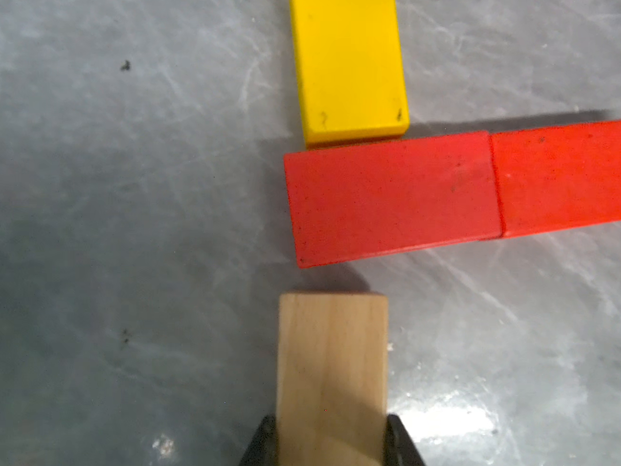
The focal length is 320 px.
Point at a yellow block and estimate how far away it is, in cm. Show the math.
Pixel: (346, 45)
Opposite edges: (294, 54), (400, 41)
Size in the image = sqrt((400 - 294)^2 + (54 - 41)^2) = 107 px
Actual size: about 3.1 cm
Distance = focal length * actual size / size in the image = 320 * 3.1 / 107 = 9.3 cm
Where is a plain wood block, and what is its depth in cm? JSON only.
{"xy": [331, 382], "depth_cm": 7.8}
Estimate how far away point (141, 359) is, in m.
0.09
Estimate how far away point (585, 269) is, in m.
0.11
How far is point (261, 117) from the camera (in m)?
0.10
